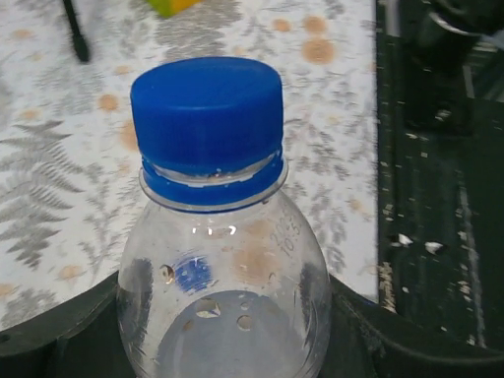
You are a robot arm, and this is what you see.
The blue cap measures 2.8 centimetres across.
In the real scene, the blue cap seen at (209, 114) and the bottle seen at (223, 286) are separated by 3.8 centimetres, point to point.
